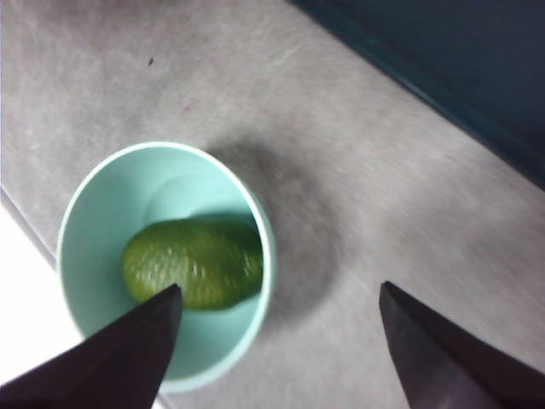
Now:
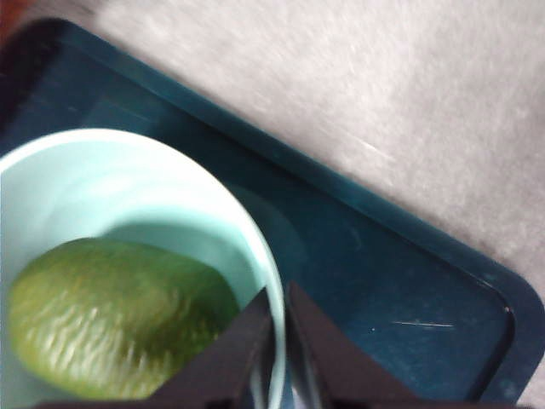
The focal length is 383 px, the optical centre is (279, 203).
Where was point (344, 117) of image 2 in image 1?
out of view
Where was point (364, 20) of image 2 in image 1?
out of view
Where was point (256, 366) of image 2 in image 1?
on the gripper
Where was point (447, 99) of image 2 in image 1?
out of view
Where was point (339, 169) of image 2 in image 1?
out of view
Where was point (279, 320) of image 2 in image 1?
moved
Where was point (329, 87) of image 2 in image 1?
out of view
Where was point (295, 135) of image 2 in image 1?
out of view
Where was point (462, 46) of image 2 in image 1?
out of view
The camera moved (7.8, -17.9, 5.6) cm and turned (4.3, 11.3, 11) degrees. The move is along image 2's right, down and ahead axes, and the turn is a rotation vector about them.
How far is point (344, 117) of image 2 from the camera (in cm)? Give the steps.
Match in image 1: out of view, so can't triangulate
Estimated depth ≈ 16.9 cm
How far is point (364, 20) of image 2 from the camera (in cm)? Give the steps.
Match in image 1: out of view, so can't triangulate
Estimated depth ≈ 17.2 cm
